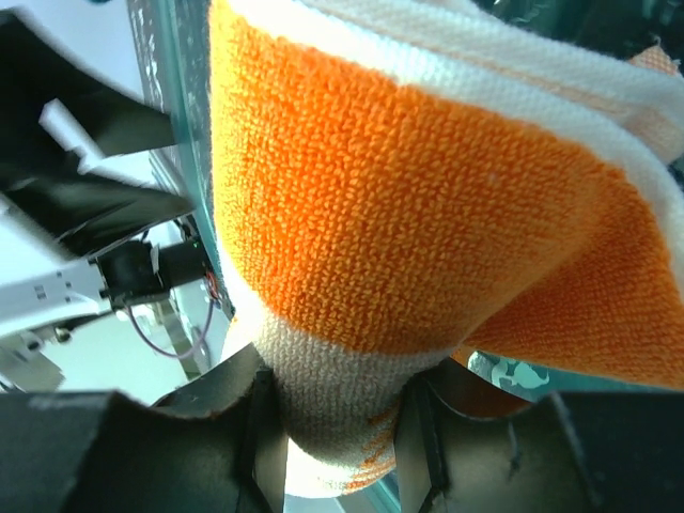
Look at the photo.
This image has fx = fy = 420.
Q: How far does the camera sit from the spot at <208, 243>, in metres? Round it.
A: 0.60 metres
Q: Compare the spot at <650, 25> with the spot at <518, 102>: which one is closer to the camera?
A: The spot at <518, 102>
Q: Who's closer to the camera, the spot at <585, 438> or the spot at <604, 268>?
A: The spot at <585, 438>
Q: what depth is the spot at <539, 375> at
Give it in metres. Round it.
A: 0.19 metres
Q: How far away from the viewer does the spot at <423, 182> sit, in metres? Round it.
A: 0.07 metres
